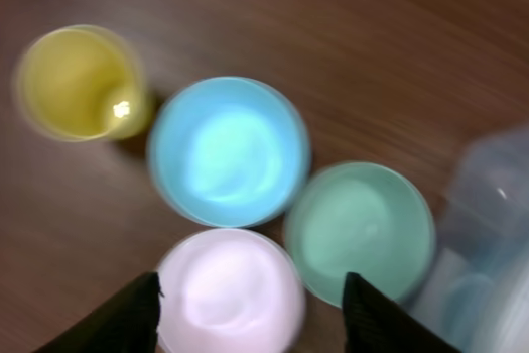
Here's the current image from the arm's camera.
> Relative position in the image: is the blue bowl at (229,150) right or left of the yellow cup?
right
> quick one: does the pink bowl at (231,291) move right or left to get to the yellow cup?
left
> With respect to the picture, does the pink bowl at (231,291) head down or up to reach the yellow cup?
up
